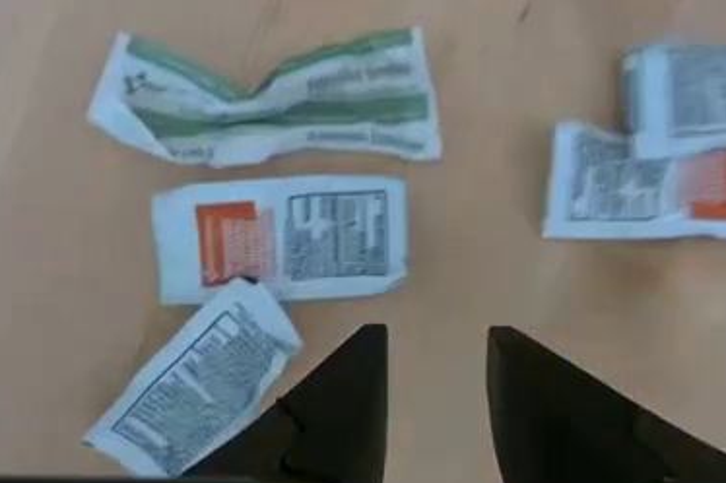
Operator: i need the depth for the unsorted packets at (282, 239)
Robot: roughly 0.150 meters
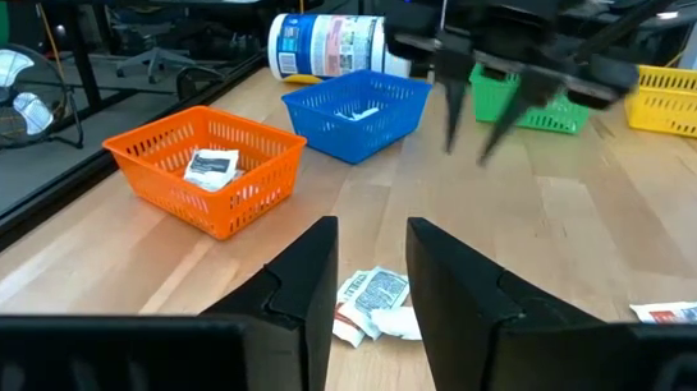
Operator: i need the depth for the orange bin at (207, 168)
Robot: roughly 0.386 meters
